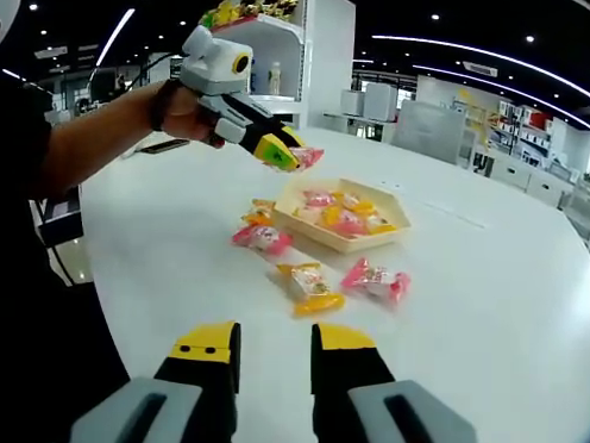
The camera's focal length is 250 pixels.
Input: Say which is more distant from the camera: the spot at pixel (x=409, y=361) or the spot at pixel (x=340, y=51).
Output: the spot at pixel (x=340, y=51)
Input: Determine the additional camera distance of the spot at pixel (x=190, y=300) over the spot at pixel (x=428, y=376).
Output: 0.059 metres
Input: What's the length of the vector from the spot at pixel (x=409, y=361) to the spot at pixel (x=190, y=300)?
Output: 0.211 metres
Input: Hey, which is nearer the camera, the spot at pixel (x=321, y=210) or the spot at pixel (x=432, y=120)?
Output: the spot at pixel (x=321, y=210)
